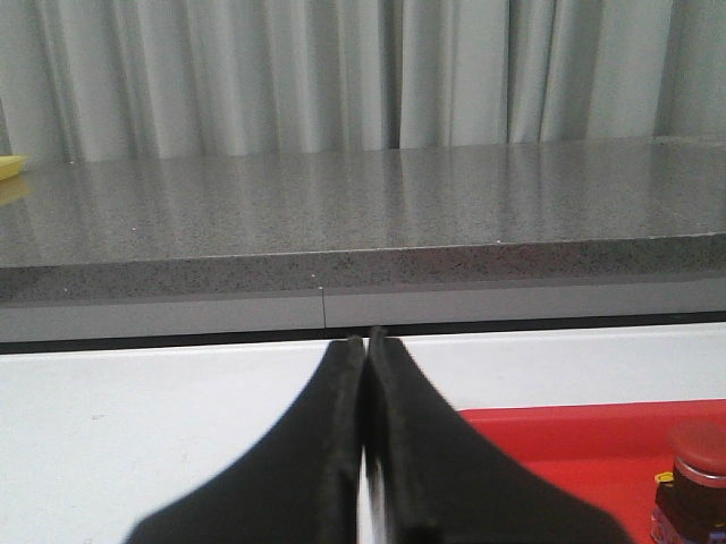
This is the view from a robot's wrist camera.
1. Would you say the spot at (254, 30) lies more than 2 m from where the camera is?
No
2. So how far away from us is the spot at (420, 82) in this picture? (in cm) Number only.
108.2
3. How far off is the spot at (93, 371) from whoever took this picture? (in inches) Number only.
21.3
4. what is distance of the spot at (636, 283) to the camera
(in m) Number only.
0.555
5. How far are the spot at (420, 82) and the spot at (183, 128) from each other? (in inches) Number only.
19.2
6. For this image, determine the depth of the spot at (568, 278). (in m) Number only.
0.549
